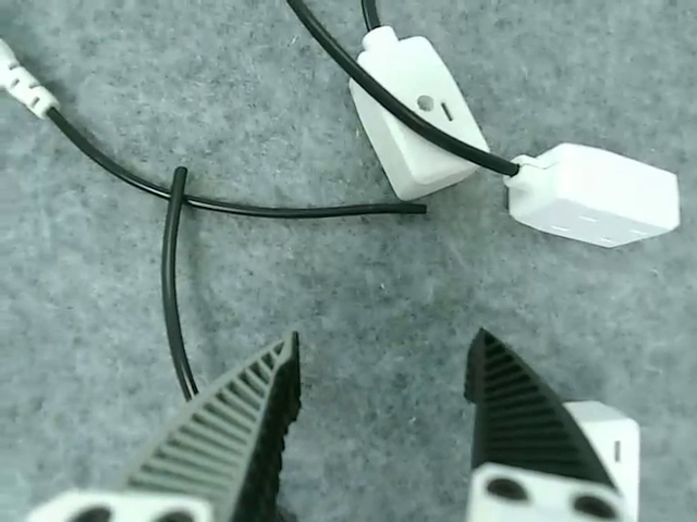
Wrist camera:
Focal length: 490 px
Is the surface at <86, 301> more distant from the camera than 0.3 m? Nope.
